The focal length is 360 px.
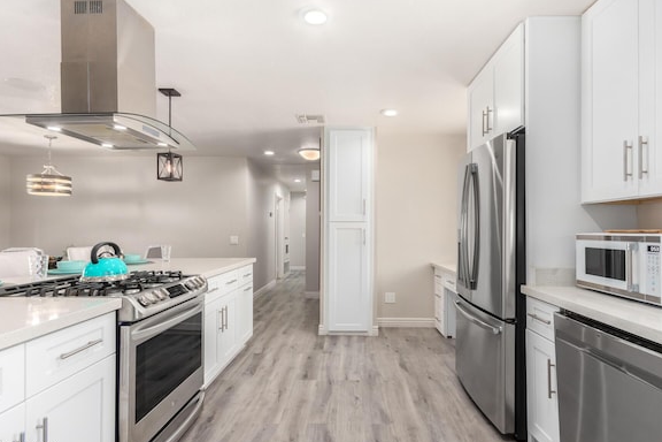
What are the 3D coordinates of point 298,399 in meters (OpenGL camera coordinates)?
(-0.23, -1.28, -2.59)

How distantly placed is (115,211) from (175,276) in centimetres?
461

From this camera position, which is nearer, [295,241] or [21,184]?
[21,184]

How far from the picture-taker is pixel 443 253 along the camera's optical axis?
4432mm

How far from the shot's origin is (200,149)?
218 inches

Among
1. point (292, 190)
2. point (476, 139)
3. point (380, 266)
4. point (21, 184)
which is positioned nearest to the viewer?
point (476, 139)

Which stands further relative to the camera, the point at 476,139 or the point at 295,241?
the point at 295,241

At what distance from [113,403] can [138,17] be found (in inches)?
75.3

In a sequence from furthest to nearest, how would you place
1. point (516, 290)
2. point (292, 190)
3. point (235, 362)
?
1. point (292, 190)
2. point (235, 362)
3. point (516, 290)

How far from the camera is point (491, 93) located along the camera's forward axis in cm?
244

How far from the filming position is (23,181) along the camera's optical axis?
621cm

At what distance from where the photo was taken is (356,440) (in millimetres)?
2081

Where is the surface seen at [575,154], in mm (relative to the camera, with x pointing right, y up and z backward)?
(1382, 373, -1989)

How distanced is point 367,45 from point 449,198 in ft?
8.57

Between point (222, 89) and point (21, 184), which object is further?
point (21, 184)

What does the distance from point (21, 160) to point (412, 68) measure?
6.85 metres

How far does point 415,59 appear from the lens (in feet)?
8.21

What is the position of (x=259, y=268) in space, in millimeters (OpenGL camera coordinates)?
(-1329, -891, -6763)

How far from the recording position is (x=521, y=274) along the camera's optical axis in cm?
200

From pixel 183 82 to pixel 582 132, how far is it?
2.83 metres

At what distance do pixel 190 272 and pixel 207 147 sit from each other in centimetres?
321

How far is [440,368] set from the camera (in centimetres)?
311

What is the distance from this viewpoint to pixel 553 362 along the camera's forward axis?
1.70m
